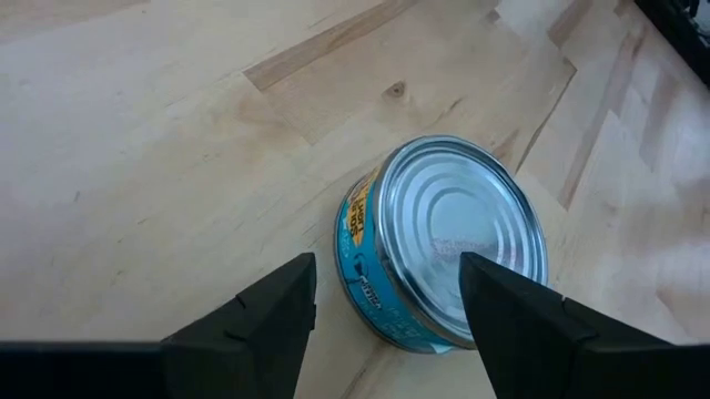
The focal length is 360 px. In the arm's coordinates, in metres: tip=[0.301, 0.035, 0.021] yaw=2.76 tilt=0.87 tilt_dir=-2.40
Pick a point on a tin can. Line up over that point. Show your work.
Tin can: at (437, 205)
Spot straight below the gripper: (383, 268)
Offset right in the image: about 0.022 m
Offset up in the image: about 0.025 m
Image right, in the arm's axes = (cos(yaw), sin(yaw)) = (cos(2.76), sin(2.76)) = (-0.928, 0.372)
Image up, in the arm's axes = (-sin(yaw), cos(yaw)) = (-0.372, -0.928)
Move = offset right * image right + offset up * image up = 0.022 * (-0.928, 0.372) + 0.025 * (-0.372, -0.928) = (-0.030, -0.015) m
Goal = tip + move = (0.301, 0.035) + (-0.030, -0.015) = (0.271, 0.020) m
Distance to move = sqrt((-0.030)^2 + (-0.015)^2) = 0.034 m
Lined up before the move (within 0.02 m)? 0.034 >= 0.02, so no
